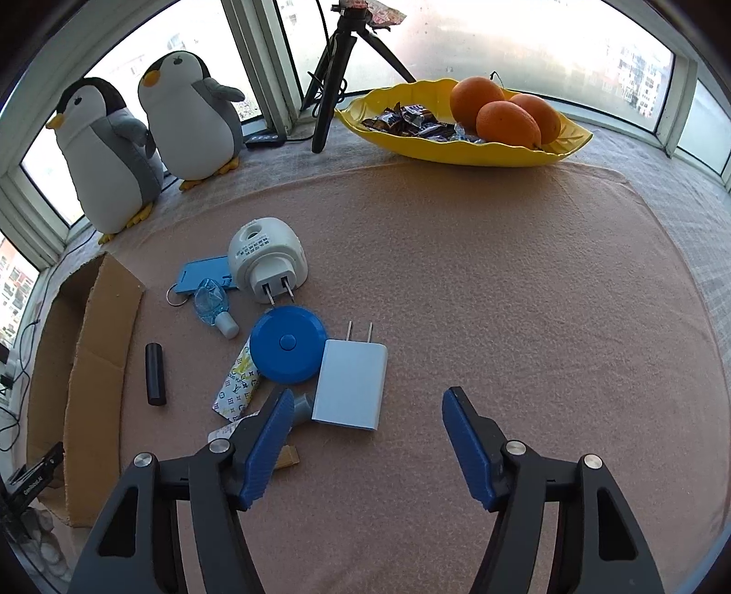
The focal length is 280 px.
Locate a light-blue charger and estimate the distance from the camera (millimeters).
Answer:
[351, 384], 144 millimeters

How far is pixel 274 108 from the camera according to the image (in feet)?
0.98

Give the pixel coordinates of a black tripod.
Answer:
[338,68]

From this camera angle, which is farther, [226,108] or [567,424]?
[226,108]

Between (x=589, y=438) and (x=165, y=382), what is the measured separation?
1.015ft

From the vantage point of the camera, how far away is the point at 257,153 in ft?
1.08

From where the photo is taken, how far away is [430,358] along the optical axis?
0.543 ft

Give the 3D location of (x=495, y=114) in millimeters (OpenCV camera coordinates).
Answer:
(129, -204, 207)

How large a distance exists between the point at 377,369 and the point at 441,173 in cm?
20.8

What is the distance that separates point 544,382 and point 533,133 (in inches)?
9.35

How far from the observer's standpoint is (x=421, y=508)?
12.6 centimetres

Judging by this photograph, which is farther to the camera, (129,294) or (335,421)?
(129,294)

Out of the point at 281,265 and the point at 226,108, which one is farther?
the point at 226,108

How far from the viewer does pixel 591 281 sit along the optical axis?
0.562 feet

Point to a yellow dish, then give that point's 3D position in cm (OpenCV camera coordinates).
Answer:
[502,153], at (11.6, -14.0, 19.0)

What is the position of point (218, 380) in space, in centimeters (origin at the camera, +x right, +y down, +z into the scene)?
(-10.5, 4.5, 17.6)

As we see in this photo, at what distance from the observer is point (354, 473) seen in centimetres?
14.0

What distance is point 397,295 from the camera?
18.9 centimetres

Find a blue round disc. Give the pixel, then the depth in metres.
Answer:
[288, 343], 0.163 metres

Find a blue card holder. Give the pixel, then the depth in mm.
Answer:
(201, 277), 216 mm

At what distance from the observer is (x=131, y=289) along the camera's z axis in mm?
209

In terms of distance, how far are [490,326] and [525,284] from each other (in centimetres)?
4.6

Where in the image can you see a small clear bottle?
(214, 304)
